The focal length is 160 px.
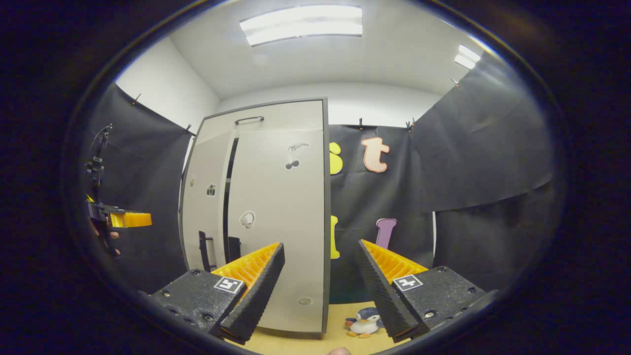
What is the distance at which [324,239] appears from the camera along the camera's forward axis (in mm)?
388

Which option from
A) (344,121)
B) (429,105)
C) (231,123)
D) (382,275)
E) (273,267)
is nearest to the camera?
(382,275)

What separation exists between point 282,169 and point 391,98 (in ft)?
6.18

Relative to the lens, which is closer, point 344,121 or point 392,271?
point 392,271

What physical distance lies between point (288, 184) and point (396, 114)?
65.52 inches

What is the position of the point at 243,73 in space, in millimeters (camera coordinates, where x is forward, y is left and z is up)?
(1443, 962, 1615)

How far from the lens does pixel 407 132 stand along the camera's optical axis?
38.15 inches

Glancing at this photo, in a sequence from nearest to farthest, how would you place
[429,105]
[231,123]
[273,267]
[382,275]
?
1. [382,275]
2. [273,267]
3. [231,123]
4. [429,105]

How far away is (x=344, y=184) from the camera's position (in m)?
0.94

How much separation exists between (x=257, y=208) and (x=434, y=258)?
94.5 cm

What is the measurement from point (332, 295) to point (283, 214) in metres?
0.84

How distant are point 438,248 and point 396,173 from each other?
1.970ft

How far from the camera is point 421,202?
81.1 centimetres

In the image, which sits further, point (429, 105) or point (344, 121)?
point (429, 105)

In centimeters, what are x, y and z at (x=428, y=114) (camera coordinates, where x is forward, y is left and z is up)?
(70.5, -69.6, 46.6)

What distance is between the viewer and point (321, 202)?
1.343 ft

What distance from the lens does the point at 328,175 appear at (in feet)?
1.42

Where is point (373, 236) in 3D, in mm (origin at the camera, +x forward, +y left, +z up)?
(846, -348, -383)

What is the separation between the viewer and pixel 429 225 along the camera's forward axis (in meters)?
0.77

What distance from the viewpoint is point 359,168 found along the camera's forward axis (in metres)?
0.96

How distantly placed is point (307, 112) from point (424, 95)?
2.21m

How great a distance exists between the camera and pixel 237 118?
52.2 centimetres

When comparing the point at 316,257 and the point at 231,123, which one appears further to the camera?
the point at 231,123
